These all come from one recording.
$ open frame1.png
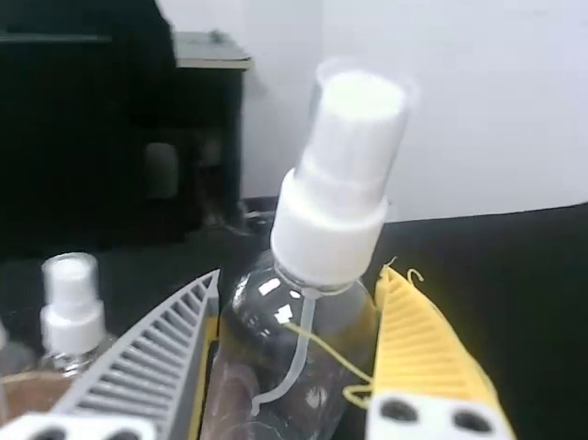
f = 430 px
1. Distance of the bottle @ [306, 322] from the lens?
Approximately 11.0 centimeters
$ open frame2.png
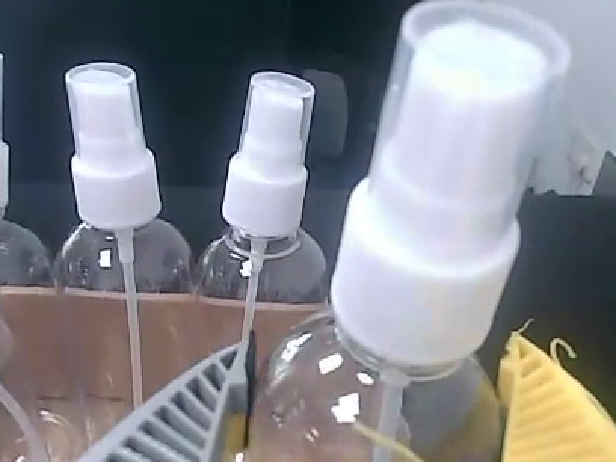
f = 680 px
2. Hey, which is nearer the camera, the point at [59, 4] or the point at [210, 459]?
The point at [210, 459]
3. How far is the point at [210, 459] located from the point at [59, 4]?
Approximately 59.2 centimeters
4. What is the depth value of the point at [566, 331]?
Approximately 36.0 centimeters
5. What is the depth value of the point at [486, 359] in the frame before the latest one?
Approximately 37.0 centimeters
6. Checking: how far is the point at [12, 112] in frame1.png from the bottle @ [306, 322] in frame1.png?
Approximately 62.5 centimeters
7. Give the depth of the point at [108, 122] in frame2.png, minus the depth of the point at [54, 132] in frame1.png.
-42.3 centimeters
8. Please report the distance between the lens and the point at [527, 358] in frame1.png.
Approximately 37.4 centimeters
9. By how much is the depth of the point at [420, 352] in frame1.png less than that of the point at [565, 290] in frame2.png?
30.1 centimeters
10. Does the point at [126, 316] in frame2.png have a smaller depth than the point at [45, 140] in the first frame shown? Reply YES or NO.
YES
